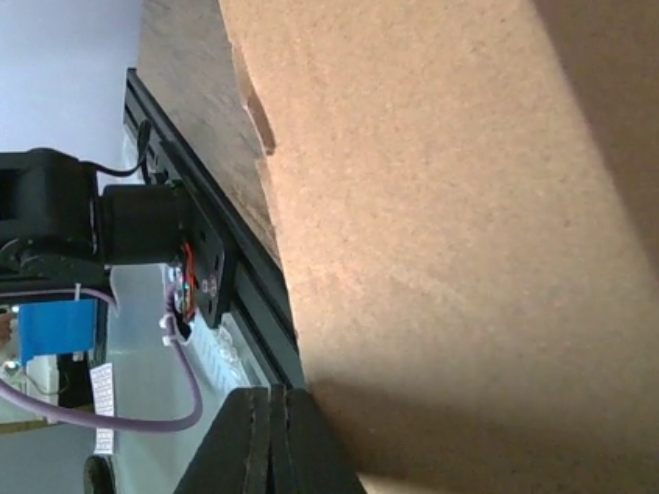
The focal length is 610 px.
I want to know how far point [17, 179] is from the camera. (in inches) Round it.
15 in.
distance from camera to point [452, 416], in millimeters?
75 mm.
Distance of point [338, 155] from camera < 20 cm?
Yep.
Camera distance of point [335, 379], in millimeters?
90 mm.
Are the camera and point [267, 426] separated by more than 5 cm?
Yep.
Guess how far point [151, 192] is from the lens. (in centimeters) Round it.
45 cm.
